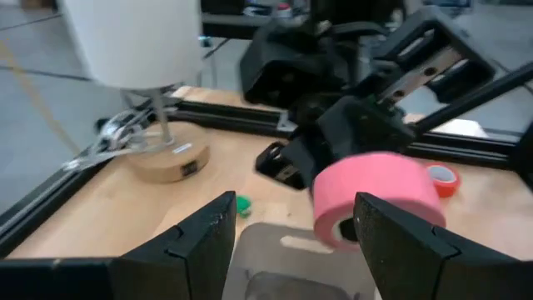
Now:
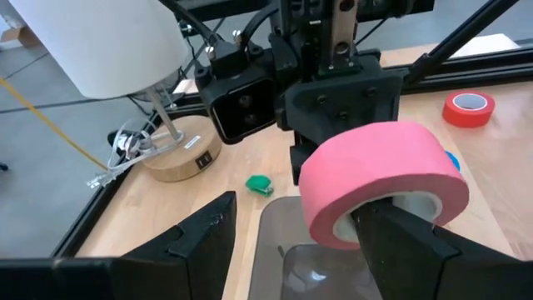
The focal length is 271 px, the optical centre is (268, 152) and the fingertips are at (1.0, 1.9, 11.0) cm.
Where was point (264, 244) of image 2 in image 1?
[234, 266]
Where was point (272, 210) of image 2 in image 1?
[248, 234]
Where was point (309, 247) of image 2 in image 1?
[274, 275]
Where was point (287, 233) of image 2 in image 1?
[257, 258]
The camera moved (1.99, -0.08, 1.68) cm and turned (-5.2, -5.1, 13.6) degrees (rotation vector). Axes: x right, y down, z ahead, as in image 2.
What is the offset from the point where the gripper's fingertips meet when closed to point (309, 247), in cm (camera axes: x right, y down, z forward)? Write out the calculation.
Match in image 1: (274, 275)
Lens distortion: small
With the camera's turn undone = (274, 275) rotated by (5.2, 5.1, -13.6) degrees = (323, 240)
Disparity in x = 323 - 309 = 14 px
Pixels from centre = 323 - 268 = 55 px
Depth = (focal length × move right - pixels from centre × move ahead) / disparity = (271 × 1.99 - 55 × 1.68) / 14 = (539.29 - 92.4) / 14 = 446.89 / 14 = 31.9 cm
Right of the camera = (x - centre x) × depth / focal length = (309 - 268) × 31.9 / 271 = 4.8 cm
Down from the camera = (y - centre y) × depth / focal length = (247 - 152) × 31.9 / 271 = 11.2 cm
From the fingertips = (right, down, depth) - fingertips = (4.8, 11.2, 31.9) - (1.0, 1.9, 11.0) = (3.8, 9.3, 20.9) cm
If I closed now, would that point be between the fingertips? no
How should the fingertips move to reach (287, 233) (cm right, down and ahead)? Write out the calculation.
Match in image 1: (257, 258)
Lens distortion: small
With the camera's turn undone = (257, 258) rotated by (5.2, 5.1, -13.6) degrees = (303, 228)
Disparity in x = 303 - 287 = 16 px
Pixels from centre = 303 - 268 = 35 px
Depth = (focal length × move right - pixels from centre × move ahead) / disparity = (271 × 1.99 - 35 × 1.68) / 16 = (539.29 - 58.8) / 16 = 480.49 / 16 = 30.0 cm
Right of the camera = (x - centre x) × depth / focal length = (287 - 268) × 30.0 / 271 = 2.1 cm
Down from the camera = (y - centre y) × depth / focal length = (233 - 152) × 30.0 / 271 = 9.0 cm
From the fingertips = (right, down, depth) - fingertips = (2.1, 9.0, 30.0) - (1.0, 1.9, 11.0) = (1.1, 7.1, 19.0) cm
If I closed now, would that point be between the fingertips? no
